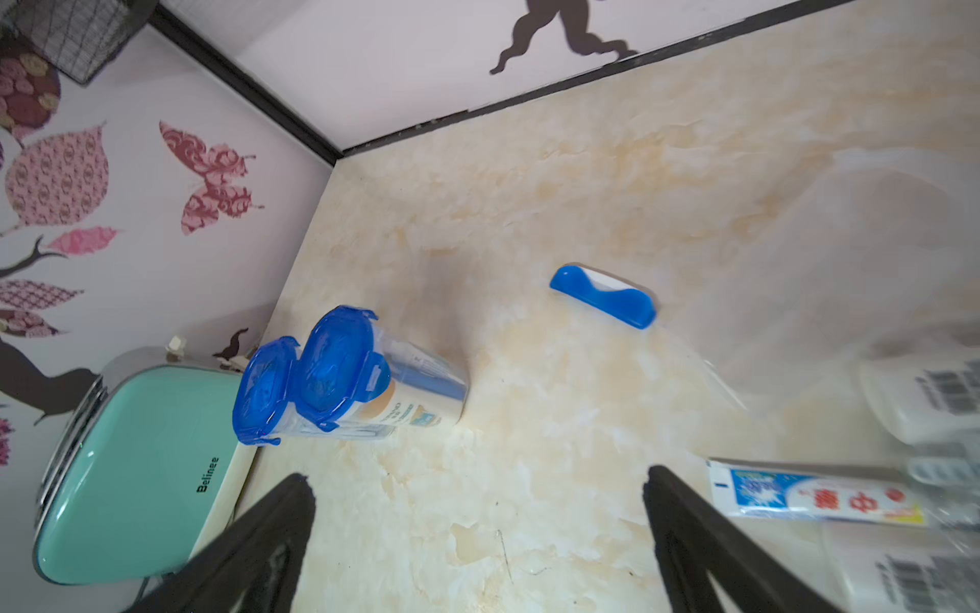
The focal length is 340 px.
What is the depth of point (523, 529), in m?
0.286
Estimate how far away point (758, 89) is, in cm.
31.1
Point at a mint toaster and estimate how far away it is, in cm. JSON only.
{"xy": [132, 466], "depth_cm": 42.4}
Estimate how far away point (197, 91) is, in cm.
59.9
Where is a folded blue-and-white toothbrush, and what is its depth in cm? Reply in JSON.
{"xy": [604, 297], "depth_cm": 31.3}
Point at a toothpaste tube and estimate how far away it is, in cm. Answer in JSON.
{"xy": [812, 496], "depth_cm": 20.0}
